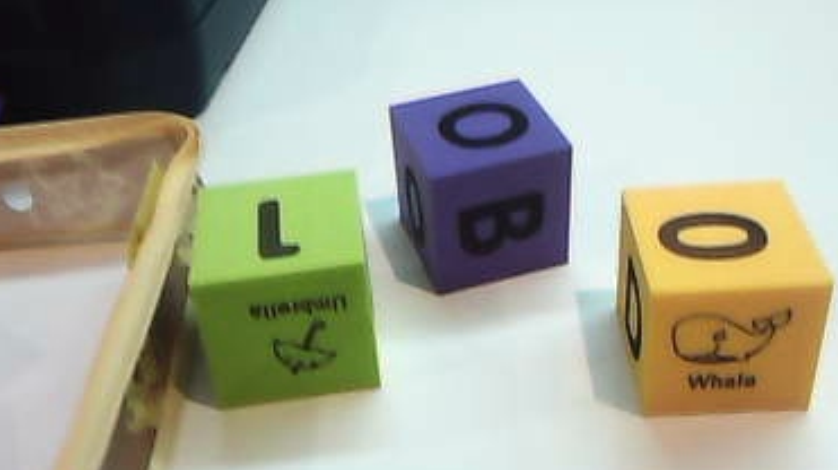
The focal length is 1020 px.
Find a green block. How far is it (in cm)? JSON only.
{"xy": [281, 299], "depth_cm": 29.6}
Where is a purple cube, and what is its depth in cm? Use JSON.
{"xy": [482, 159], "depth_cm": 33.7}
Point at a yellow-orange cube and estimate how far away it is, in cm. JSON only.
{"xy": [723, 283], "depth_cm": 28.1}
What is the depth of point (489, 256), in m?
0.356
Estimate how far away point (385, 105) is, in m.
0.471
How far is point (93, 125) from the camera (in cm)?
37.1
